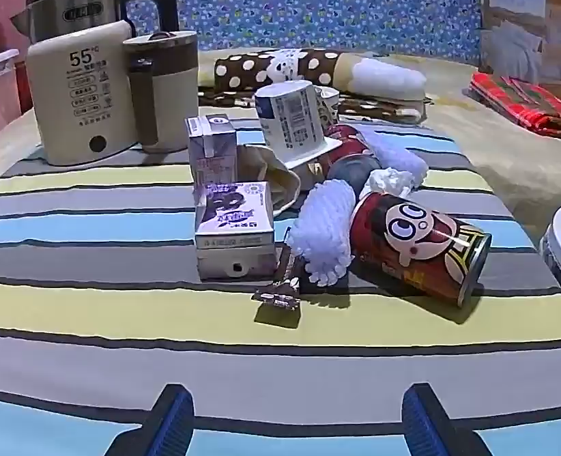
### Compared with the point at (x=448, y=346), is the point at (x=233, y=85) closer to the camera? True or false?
False

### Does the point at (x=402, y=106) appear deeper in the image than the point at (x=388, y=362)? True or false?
True

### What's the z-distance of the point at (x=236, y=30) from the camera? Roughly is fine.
1.41 metres

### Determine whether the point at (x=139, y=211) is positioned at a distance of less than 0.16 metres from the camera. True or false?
False

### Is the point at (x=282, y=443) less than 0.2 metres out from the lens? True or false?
True

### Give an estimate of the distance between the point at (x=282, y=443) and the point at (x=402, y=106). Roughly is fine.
0.77 metres

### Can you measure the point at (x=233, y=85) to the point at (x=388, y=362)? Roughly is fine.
0.77 metres

